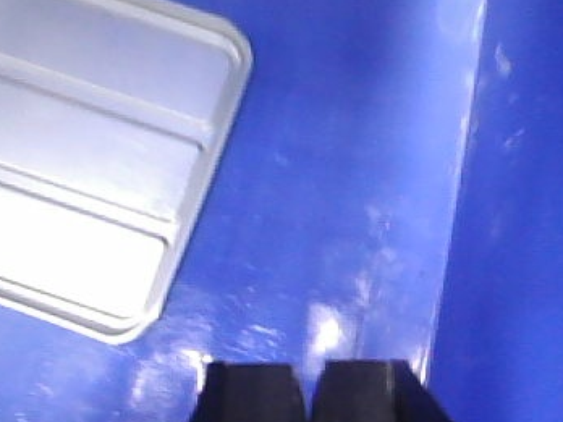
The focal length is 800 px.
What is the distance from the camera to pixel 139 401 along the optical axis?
1.021 ft

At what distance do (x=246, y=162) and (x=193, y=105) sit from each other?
39 millimetres

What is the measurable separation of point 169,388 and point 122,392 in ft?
0.060

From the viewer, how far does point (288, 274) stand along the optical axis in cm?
33.2

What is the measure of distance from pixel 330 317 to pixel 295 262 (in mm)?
28

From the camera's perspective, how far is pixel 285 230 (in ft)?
1.096

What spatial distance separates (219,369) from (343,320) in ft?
0.765

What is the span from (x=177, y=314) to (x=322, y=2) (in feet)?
0.527

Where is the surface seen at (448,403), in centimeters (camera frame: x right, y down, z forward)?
(5.8, 6.6, 27.6)

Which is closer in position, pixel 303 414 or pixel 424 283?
pixel 303 414

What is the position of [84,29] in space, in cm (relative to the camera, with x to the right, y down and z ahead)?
(-9.0, -8.4, 36.8)

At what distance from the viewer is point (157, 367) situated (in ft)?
1.044

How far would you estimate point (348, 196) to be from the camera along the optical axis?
0.337 metres

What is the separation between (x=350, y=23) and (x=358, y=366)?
29.2 centimetres

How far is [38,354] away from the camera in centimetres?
31.7

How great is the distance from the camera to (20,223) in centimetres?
33.6

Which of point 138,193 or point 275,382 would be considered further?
point 138,193

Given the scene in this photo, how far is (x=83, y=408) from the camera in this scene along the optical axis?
1.015ft

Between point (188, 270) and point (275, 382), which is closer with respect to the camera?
point (275, 382)

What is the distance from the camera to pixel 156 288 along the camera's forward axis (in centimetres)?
32.4

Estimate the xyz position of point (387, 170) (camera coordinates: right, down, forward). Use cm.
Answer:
(4.6, -1.8, 34.4)
